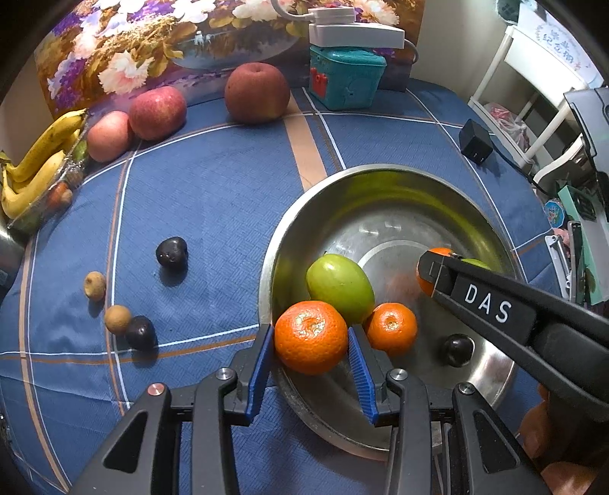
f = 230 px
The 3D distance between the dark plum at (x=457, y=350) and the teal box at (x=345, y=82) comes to 30.4 centimetres.
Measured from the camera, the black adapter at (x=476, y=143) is 22.7 centimetres away.
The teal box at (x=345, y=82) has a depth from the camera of 21.3 centimetres.
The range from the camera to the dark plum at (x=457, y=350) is 14.7 centimetres.
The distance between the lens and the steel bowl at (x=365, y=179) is 18.1 centimetres.
